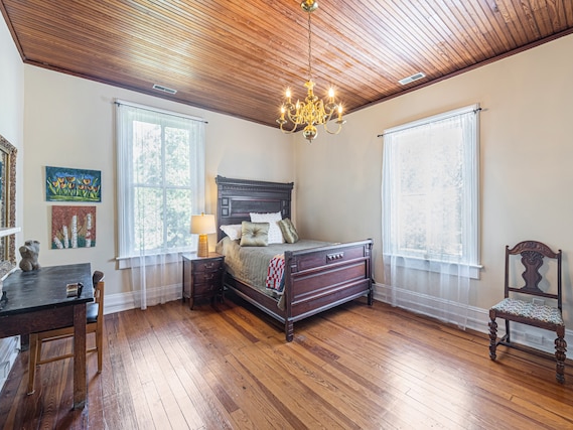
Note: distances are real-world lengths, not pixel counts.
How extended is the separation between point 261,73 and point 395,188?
2.26 metres

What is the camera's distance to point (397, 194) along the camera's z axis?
11.6ft

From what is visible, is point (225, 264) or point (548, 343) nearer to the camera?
point (548, 343)

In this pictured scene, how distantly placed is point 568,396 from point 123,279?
4.61 meters

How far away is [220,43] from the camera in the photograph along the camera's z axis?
8.58 feet

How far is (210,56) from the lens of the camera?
2.86 metres

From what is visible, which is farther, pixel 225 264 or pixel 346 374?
pixel 225 264

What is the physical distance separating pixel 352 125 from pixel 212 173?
7.79 ft

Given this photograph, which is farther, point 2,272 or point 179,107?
point 179,107

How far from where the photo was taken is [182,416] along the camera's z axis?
5.83 feet

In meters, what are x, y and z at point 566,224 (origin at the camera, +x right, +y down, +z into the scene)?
(2.57, 0.08, 2.32)

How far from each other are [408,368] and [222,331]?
190 cm

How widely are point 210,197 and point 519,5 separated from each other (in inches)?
160

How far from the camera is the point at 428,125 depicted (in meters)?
3.20

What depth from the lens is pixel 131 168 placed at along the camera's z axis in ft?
11.9

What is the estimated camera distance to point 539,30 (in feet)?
7.57

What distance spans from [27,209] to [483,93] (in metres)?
5.20

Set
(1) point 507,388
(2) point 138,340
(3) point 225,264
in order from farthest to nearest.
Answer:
1. (3) point 225,264
2. (2) point 138,340
3. (1) point 507,388

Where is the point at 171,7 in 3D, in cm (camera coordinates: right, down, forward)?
(-92, -167, 218)

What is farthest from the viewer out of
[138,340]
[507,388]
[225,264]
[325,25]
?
[225,264]

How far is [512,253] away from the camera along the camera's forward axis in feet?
8.40

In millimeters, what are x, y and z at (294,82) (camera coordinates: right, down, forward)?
(113, -1699, 3387)

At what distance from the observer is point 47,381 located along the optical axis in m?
2.17
